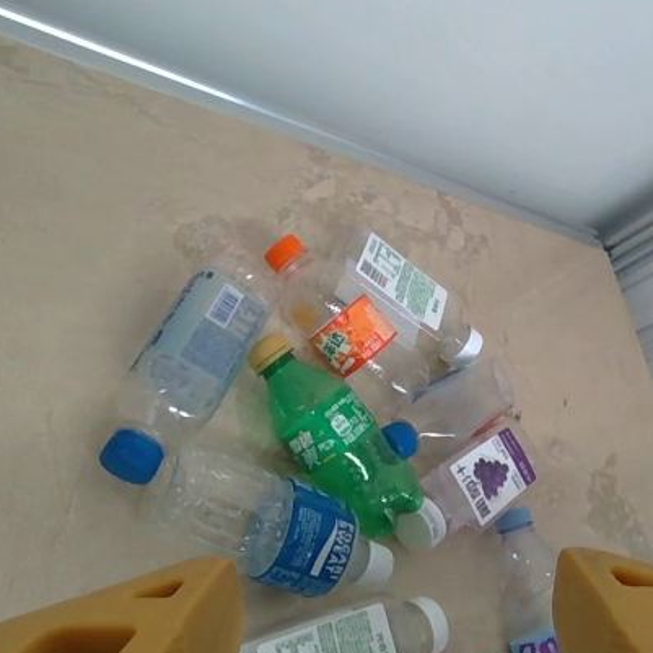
Input: What's the approach distance from the fingertips to the white cap near (419, 530)? (in centimeters) Round it.
Output: 29 centimetres.
Input: I'm aiming for the blue label near (311, 562): left or right from here?
Output: Left.
Input: What's the approach distance from the fingertips to the green bottle near (321, 420)? (in centimeters) Round it.
Output: 29 centimetres.
Input: For the next grasp on the green bottle near (321, 420), shift left or shift right?
Output: Left.
Input: Compared with the jaws, is the gold cap near (274, 344) on the left or the right?
Output: Left.
